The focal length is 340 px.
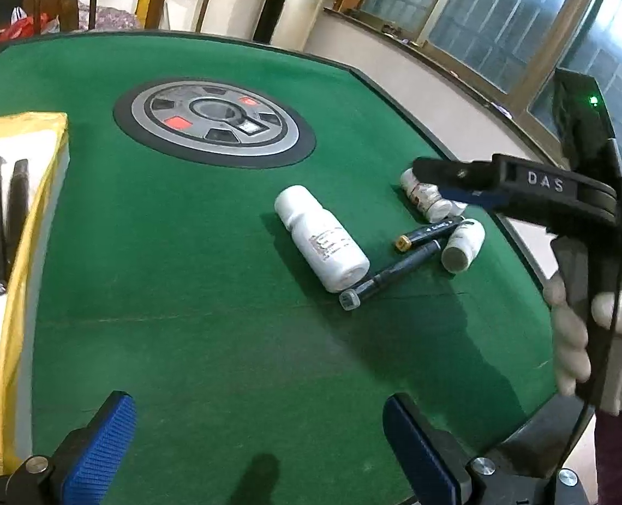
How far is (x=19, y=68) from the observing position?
0.31m

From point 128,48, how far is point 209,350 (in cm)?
57.3

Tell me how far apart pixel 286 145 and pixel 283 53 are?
48.8 cm

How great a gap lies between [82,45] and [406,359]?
2.287 ft

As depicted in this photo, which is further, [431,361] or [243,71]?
[243,71]

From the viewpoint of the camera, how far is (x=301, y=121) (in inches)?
16.35

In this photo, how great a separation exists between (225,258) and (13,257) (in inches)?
5.34

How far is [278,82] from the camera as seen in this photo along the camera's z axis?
1.678ft

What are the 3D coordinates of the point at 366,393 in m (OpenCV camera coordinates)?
(0.036, 0.084, 0.188)

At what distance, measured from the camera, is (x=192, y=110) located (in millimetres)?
337

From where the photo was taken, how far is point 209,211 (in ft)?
0.78

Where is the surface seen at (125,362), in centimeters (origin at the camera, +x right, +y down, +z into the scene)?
(-9.2, 5.4, 14.2)

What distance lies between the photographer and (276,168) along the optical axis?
31.3 centimetres

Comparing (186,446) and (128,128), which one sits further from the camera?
(128,128)

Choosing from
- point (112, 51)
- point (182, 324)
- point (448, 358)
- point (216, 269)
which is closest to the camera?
point (182, 324)

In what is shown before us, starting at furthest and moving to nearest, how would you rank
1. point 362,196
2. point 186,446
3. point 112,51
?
1. point 112,51
2. point 362,196
3. point 186,446

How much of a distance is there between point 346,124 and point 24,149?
1.345 ft

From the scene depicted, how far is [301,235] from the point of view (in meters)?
0.23

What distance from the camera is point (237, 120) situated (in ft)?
1.16

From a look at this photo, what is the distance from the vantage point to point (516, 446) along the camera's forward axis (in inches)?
7.81

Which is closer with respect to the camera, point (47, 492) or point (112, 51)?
point (47, 492)

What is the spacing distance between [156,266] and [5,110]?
311 millimetres

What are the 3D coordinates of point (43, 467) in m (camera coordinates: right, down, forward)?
(-0.063, 0.050, 0.048)
